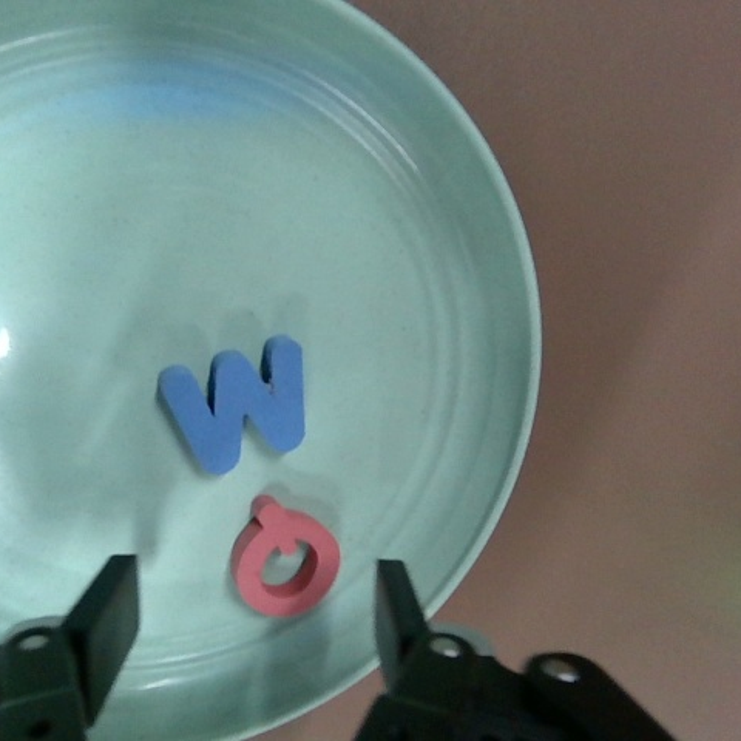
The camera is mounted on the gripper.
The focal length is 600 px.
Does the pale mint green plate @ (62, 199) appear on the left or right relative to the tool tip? Left, as far as I can tell.
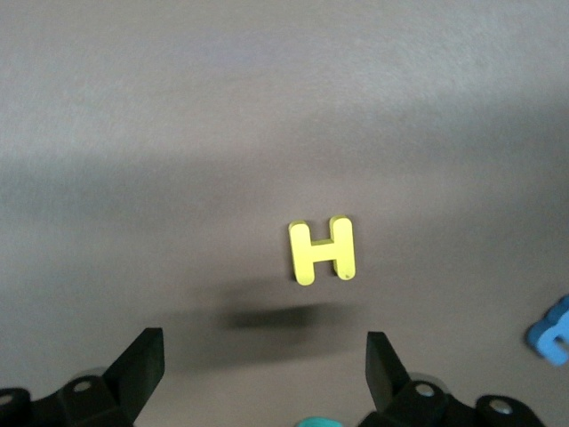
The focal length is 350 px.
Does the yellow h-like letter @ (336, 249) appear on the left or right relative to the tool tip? Right, as far as I can tell.
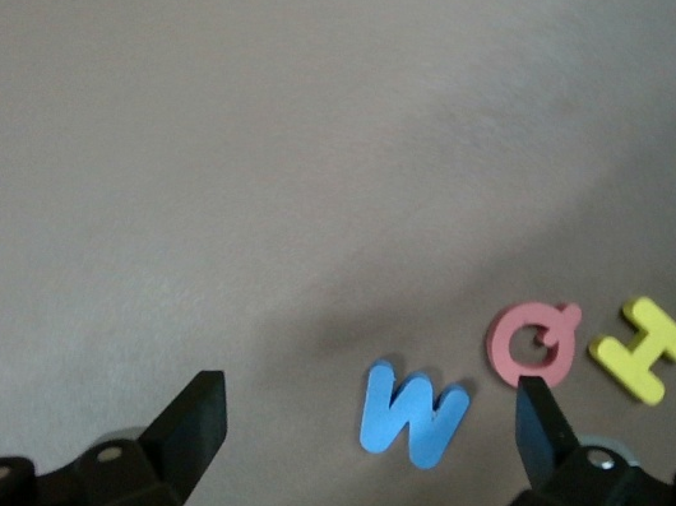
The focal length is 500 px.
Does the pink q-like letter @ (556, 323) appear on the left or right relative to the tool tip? Right, as far as I can tell.
